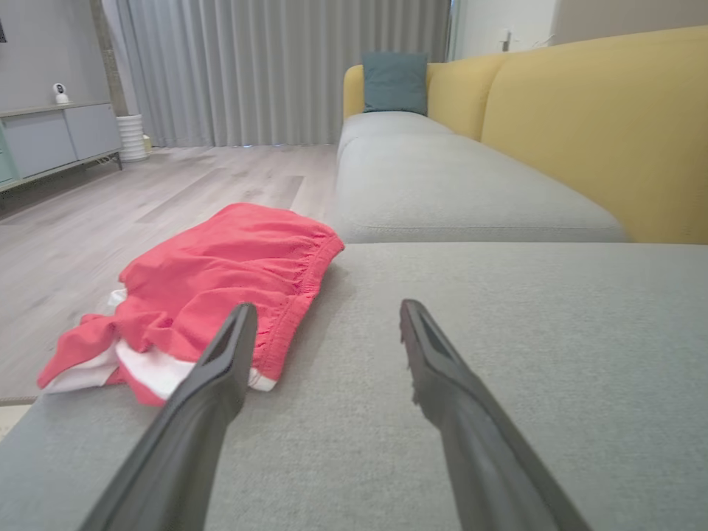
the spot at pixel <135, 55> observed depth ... 334.0 cm
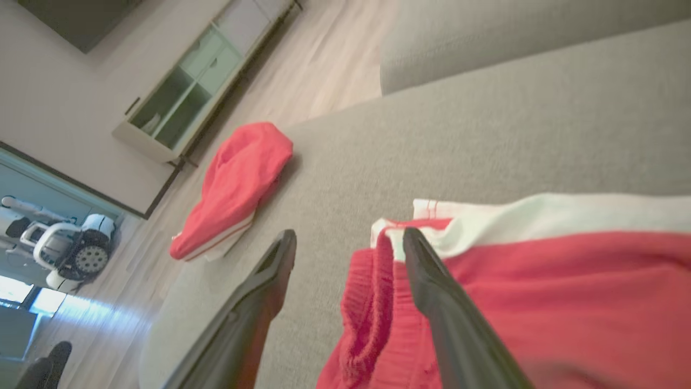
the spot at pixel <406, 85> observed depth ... 47.3 cm
